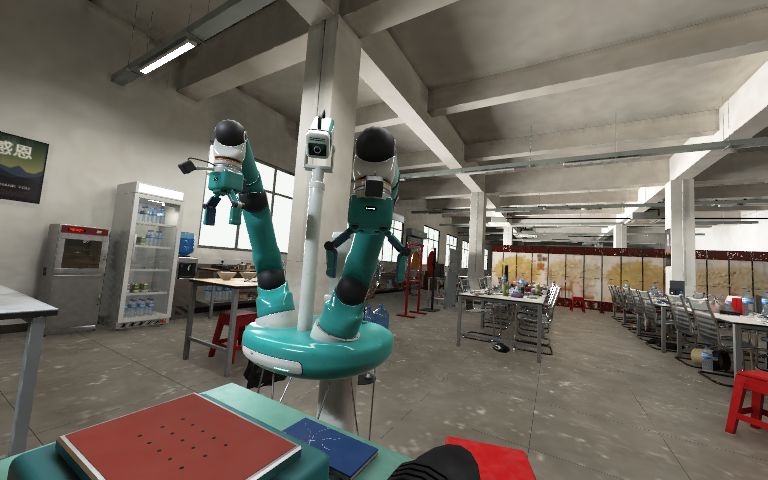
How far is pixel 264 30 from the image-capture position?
3.81 metres

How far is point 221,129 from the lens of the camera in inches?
28.28

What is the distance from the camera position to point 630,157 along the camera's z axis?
5.43 m

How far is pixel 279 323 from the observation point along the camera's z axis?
105.6cm

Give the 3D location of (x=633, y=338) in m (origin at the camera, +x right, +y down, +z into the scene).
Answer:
(4.721, 1.864, 5.589)

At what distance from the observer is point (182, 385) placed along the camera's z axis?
2385mm

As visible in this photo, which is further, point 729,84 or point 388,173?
point 729,84

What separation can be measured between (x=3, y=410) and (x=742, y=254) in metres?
13.56

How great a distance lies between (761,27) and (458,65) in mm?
3414

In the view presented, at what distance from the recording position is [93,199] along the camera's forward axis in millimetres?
4003

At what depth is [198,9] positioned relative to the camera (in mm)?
3948

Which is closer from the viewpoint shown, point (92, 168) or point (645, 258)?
point (92, 168)

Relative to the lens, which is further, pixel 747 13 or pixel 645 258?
pixel 645 258

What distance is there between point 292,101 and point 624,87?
6047 millimetres

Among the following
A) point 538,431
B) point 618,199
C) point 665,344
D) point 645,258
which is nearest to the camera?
point 538,431

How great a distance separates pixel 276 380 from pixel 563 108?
6.58 m

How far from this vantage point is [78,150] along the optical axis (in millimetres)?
3868

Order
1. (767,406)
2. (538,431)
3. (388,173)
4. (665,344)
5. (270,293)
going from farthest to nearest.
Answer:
1. (665,344)
2. (767,406)
3. (538,431)
4. (270,293)
5. (388,173)

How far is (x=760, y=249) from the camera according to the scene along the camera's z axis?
1084.9cm

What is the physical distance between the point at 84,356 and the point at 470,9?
568.6 centimetres

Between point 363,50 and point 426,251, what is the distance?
38.481 feet

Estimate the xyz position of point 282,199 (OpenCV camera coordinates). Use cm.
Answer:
(-236.3, -94.3, 687.7)

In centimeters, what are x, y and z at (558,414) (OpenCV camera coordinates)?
(137.3, 137.3, 232.4)
